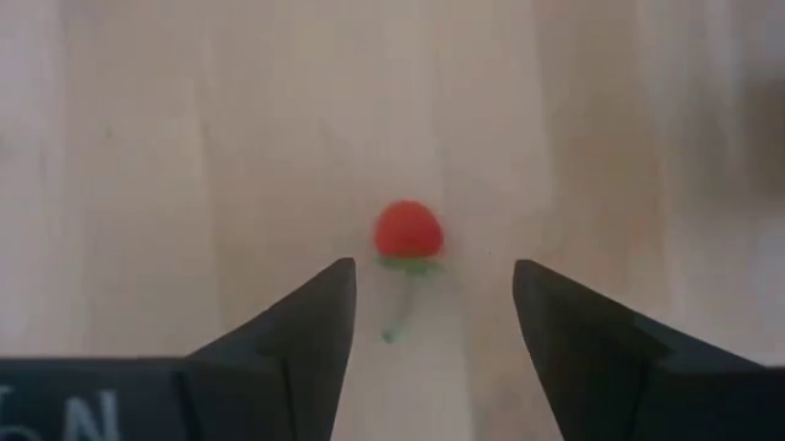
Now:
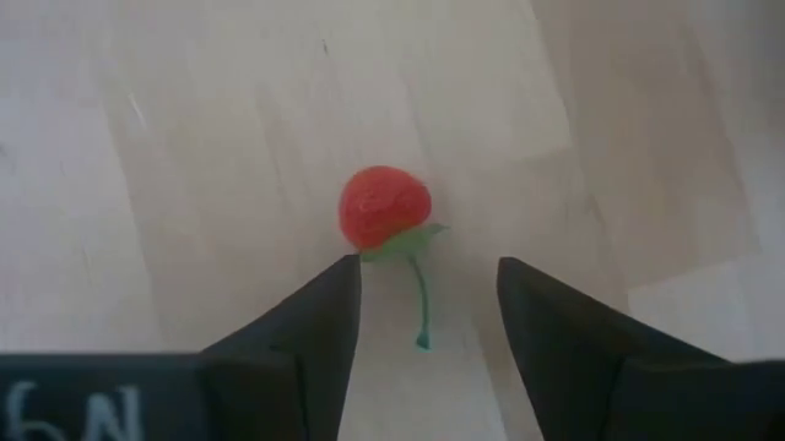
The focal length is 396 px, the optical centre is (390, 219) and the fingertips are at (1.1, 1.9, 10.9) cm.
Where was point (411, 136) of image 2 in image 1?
[436, 178]
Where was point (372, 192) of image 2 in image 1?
[401, 224]
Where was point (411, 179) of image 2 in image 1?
[431, 218]
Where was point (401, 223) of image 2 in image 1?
[418, 252]
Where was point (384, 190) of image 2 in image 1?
[410, 225]
